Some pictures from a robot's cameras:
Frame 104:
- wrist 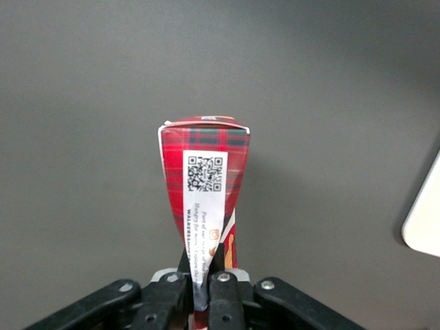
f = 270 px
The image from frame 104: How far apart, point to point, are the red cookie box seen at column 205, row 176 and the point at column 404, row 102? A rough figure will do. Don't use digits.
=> sixteen inches
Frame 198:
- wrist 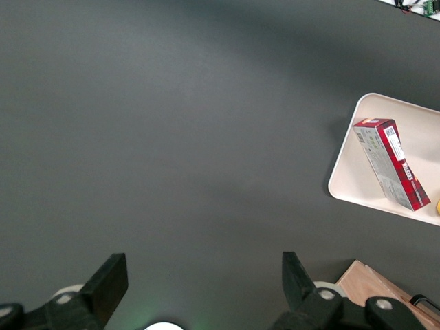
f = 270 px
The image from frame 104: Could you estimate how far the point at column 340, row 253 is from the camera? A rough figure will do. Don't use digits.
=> eighteen inches
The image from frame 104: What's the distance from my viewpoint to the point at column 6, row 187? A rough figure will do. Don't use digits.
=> seventeen inches
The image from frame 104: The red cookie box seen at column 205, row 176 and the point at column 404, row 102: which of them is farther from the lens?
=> the point at column 404, row 102
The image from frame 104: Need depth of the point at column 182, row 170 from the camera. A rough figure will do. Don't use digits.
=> five inches
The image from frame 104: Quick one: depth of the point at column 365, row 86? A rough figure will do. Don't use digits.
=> sixteen inches
